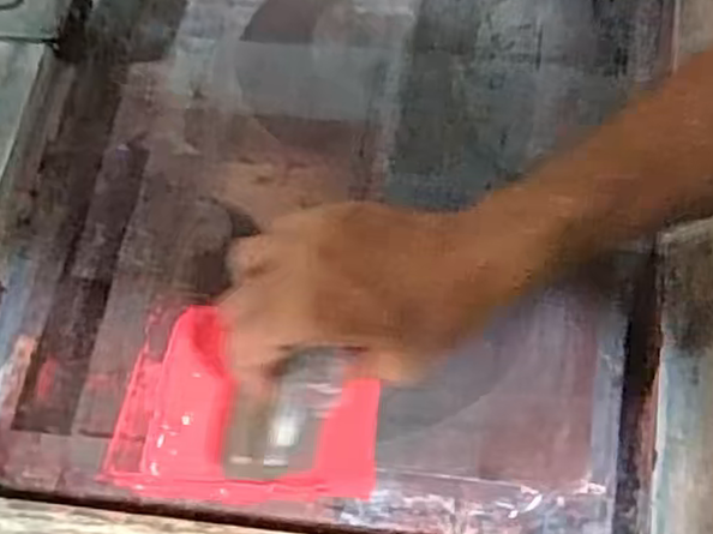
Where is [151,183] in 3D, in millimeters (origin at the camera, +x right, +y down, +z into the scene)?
(-127, -53, 593)

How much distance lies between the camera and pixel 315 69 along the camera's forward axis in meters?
0.61

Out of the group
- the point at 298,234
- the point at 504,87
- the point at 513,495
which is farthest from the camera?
the point at 504,87

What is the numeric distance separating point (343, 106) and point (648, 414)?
0.28 metres

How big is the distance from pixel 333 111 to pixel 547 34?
6.04 inches

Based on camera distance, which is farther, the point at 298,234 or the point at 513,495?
the point at 513,495

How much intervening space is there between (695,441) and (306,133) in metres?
0.31

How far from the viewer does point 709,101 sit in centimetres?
36.0

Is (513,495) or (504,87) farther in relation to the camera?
(504,87)

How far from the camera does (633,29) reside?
1.910ft

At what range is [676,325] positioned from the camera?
0.46 m

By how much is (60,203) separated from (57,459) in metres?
0.17

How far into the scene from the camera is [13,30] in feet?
1.98

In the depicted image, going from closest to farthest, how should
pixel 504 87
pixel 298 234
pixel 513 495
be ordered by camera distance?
pixel 298 234
pixel 513 495
pixel 504 87

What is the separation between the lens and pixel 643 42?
57.5 cm

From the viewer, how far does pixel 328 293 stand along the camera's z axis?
398 millimetres

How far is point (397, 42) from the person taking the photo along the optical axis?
60.3 centimetres

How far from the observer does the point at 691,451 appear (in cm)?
43.0

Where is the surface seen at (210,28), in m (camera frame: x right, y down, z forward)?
(-0.095, -0.163, 0.632)

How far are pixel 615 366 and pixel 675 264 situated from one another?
6.8cm

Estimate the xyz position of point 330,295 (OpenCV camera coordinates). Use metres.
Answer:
(-0.009, 0.013, 0.397)

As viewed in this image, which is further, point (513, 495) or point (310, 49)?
point (310, 49)

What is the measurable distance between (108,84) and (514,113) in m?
0.27
